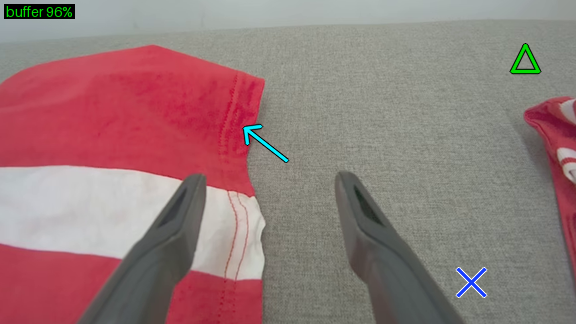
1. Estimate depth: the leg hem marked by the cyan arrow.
Approximately 0.193 m.
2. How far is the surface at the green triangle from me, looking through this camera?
Approximately 0.260 m.
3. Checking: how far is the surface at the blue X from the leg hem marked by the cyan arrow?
Approximately 0.141 m.
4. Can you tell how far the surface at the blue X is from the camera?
Approximately 0.146 m.
